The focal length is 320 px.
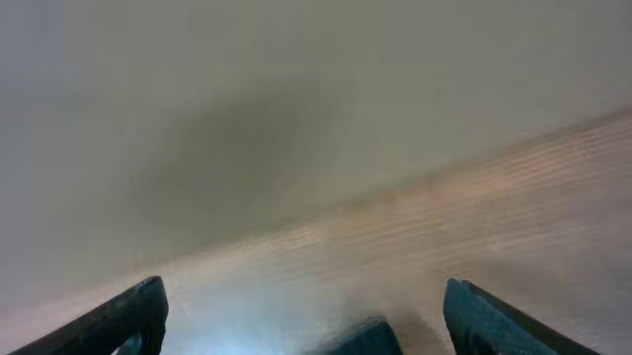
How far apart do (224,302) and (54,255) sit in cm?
19.0

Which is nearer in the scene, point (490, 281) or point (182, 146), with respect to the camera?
point (490, 281)

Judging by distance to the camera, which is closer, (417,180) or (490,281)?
(490,281)

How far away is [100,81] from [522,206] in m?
0.318

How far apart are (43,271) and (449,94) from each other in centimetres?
37.8

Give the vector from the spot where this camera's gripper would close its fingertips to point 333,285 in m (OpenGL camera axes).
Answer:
(0.012, -0.030, -0.097)

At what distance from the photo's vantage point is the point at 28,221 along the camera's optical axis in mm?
293

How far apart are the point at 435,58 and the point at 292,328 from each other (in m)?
0.204

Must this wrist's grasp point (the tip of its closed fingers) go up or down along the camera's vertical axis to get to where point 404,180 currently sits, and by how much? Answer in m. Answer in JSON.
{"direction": "up", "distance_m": 0.032}

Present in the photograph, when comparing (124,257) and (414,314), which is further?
(124,257)

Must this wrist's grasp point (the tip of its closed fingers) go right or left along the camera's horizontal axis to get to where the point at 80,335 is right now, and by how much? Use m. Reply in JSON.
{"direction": "left", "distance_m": 0.044}

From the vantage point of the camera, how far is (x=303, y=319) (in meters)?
0.189

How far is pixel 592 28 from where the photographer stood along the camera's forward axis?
0.190 m

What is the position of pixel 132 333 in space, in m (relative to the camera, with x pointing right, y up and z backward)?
(-0.043, -0.038, -0.076)

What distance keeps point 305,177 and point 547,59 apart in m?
0.171

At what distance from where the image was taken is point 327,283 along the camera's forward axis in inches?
7.62

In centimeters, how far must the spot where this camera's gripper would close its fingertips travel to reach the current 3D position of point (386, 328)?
9.5

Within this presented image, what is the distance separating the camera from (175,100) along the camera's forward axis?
252 millimetres

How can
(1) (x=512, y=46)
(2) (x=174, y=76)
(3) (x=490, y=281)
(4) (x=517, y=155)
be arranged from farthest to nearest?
(2) (x=174, y=76) > (1) (x=512, y=46) > (4) (x=517, y=155) > (3) (x=490, y=281)

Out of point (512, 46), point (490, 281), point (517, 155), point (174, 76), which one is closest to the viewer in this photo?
point (490, 281)

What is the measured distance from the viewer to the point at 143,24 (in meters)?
0.251

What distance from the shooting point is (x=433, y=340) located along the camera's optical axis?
0.157 metres

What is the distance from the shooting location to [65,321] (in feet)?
0.897

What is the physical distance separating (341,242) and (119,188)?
19.6 centimetres

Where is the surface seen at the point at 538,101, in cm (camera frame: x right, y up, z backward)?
(13.5, 4.5, -18.9)

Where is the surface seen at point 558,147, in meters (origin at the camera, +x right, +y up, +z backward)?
(0.135, 0.016, -0.175)

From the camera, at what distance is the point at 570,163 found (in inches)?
6.65
